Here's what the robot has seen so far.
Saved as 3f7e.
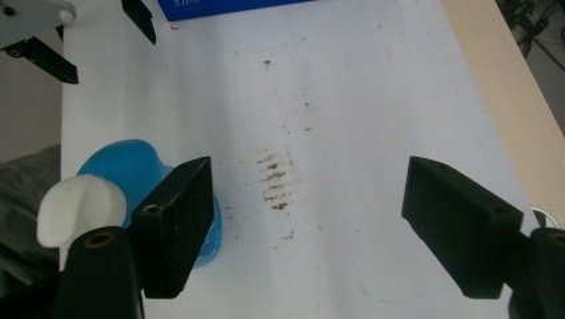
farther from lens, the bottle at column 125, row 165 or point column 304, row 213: Point column 304, row 213.
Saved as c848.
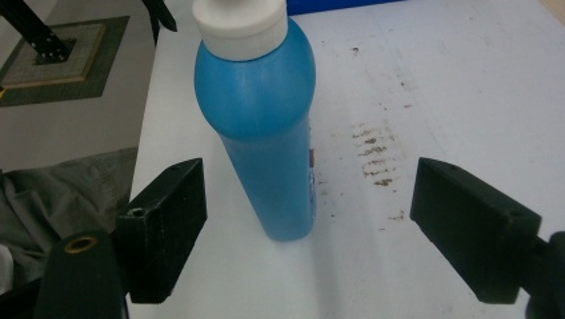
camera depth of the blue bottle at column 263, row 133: 4.4 in.
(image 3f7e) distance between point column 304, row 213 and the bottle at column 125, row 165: 7.7 in.
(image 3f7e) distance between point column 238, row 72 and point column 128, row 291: 13.3 in.
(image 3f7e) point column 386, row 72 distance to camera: 14.1 in.
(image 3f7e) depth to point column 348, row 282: 11.5 in.
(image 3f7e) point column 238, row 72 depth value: 14.1 in.
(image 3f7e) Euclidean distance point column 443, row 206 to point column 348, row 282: 9.4 in.
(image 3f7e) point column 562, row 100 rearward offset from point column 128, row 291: 42.6 in.
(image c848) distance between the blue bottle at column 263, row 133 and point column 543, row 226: 9.9 in.
